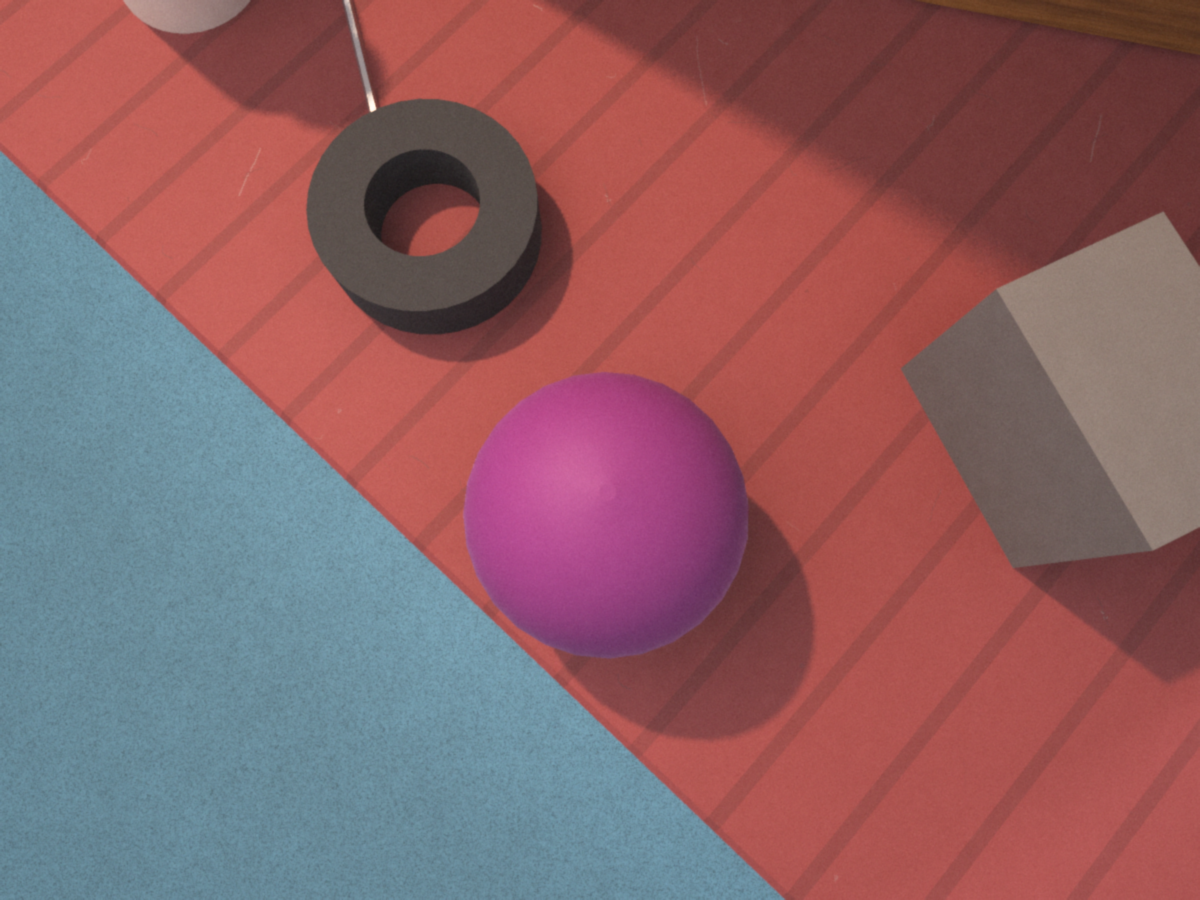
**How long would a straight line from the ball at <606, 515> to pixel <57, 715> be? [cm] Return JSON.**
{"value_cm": 116.9}

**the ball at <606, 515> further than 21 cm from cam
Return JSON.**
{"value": false}

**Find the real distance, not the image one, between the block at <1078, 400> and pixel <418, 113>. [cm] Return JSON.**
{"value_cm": 18.4}

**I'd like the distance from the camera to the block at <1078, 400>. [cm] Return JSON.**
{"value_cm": 17.8}

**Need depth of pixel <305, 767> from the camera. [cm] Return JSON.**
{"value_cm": 104.3}

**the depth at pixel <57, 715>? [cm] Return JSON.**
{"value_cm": 105.5}

